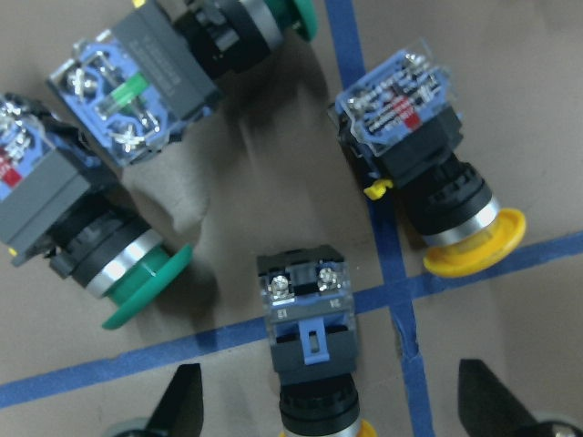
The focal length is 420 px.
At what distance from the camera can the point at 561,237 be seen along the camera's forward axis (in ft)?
0.605

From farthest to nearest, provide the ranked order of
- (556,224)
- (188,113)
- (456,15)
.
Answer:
(556,224), (456,15), (188,113)

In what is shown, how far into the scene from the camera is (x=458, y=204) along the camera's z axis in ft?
0.471

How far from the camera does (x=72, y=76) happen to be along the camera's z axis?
12.6cm

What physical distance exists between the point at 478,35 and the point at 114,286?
0.162 meters

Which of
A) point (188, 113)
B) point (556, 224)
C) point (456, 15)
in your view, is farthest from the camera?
point (556, 224)

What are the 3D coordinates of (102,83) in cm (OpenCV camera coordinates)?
(-5.8, -4.1, 12.7)

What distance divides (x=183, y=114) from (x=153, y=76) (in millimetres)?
14

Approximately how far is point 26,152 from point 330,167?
0.103 meters

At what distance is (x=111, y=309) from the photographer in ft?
0.549

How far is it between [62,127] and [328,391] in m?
0.128

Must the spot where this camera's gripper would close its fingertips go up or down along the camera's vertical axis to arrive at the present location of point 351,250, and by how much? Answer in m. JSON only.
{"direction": "up", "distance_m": 0.045}

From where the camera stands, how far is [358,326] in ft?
0.594

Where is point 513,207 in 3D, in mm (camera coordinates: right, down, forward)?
(93, -6, 179)

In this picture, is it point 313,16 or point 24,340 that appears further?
point 24,340

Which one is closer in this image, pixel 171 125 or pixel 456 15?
pixel 171 125

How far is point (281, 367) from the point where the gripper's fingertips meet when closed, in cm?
2.6

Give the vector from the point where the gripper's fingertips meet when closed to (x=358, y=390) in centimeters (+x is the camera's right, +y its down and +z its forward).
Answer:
(1.6, 1.8, 2.7)

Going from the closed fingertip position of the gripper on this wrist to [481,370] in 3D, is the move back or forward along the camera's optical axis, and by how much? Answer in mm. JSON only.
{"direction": "back", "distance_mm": 26}

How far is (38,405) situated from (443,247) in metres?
0.172

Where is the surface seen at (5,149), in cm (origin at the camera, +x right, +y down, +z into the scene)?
(-8.6, -2.1, 12.5)

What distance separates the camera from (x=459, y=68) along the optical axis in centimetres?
16.6

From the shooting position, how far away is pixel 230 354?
0.579 feet

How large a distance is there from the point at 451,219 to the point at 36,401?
0.580ft

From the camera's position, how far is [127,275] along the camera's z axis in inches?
5.28

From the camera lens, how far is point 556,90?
172mm
